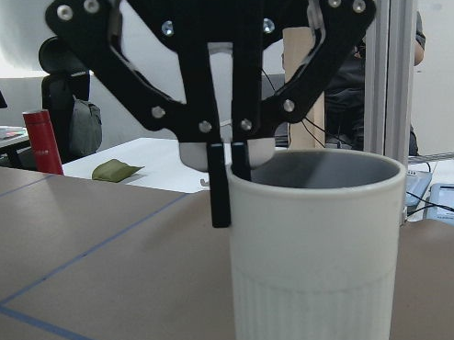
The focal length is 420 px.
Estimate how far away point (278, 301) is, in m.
0.175
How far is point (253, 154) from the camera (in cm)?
18.8
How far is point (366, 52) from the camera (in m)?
0.582
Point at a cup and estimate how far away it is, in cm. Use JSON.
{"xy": [316, 217], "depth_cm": 15.9}
